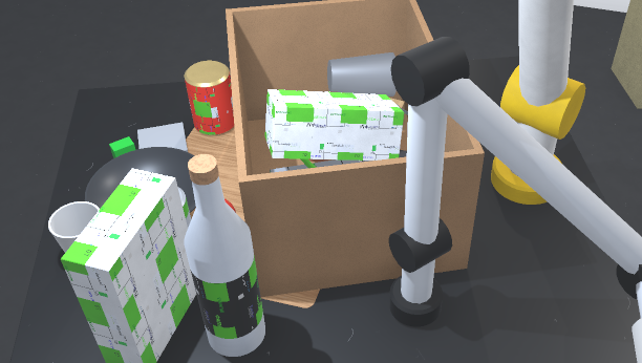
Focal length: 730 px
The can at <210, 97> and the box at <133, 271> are 44 cm apart.
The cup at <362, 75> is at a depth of 112 cm.
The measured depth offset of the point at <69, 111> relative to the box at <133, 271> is 196 cm.
